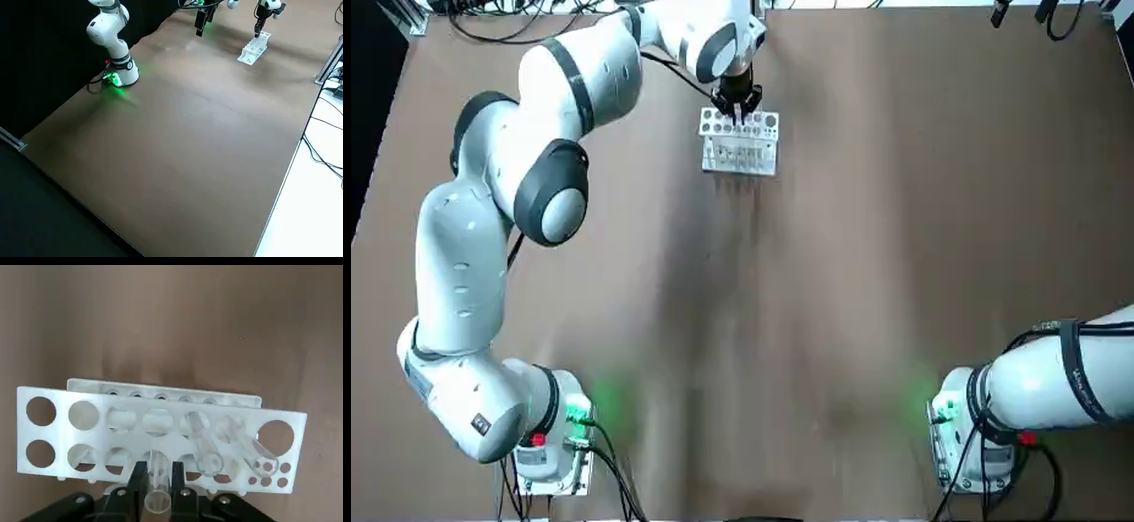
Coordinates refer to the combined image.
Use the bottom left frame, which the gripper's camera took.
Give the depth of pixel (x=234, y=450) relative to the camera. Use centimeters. 17.8 centimeters
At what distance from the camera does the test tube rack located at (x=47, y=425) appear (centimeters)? 17.6 centimeters
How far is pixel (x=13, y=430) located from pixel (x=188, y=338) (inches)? 9.2 inches
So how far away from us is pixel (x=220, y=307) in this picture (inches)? 10.2 inches
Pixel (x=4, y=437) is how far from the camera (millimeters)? 277 millimeters
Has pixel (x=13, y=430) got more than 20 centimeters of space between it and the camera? yes
